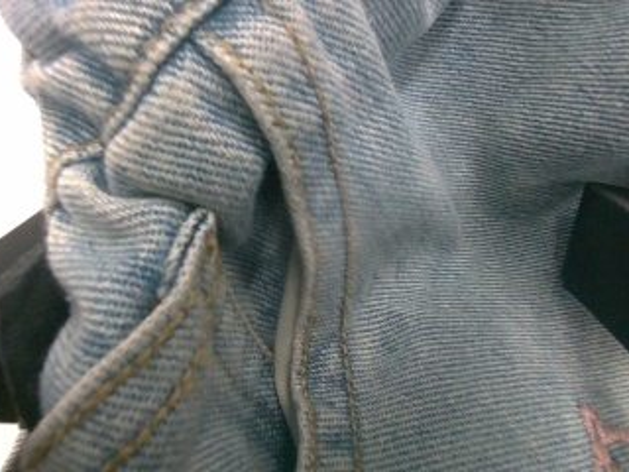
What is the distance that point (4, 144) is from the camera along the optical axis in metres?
0.136

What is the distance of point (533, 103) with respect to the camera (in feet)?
0.223

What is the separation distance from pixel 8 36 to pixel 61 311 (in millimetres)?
137

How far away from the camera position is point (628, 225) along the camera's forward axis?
68mm

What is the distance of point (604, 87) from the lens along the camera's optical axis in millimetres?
64

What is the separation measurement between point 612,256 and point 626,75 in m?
0.029

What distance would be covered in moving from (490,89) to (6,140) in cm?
14.4

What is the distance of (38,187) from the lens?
5.27 inches

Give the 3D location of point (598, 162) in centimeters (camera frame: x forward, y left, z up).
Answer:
(6.9, -4.7, 1.2)

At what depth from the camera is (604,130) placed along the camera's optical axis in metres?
0.065

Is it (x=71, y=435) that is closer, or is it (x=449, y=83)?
(x=71, y=435)

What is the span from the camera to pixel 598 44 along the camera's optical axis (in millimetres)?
64

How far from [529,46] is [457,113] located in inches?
0.58

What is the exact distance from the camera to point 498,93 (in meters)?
0.069

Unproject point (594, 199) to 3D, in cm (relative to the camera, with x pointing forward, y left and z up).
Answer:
(7.4, -4.9, 0.6)

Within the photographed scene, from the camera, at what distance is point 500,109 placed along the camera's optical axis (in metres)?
0.070

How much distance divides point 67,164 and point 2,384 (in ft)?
0.098

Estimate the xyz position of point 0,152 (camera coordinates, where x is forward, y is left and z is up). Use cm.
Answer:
(13.5, 9.9, 2.6)

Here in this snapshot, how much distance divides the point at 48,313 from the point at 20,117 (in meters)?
0.111
